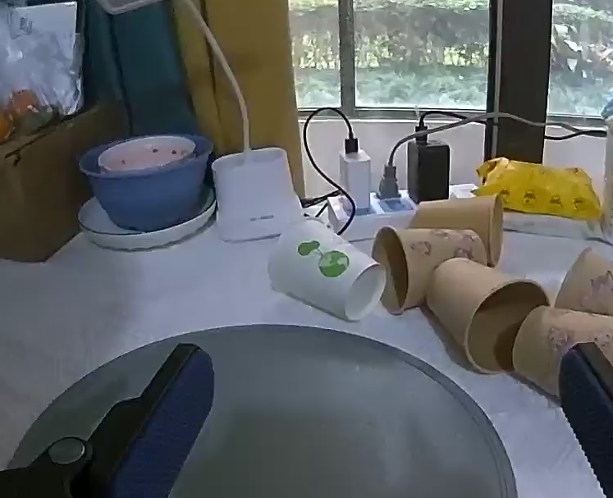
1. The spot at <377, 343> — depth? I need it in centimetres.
Estimated at 38 centimetres.
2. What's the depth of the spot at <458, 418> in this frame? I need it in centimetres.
That's 30 centimetres.
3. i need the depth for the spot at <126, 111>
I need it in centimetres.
Close to 66 centimetres.
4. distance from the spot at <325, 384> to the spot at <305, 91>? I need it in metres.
The distance is about 1.88 metres.
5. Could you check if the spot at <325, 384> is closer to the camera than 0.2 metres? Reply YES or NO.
NO
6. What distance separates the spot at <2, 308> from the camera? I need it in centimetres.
I'd estimate 44 centimetres.
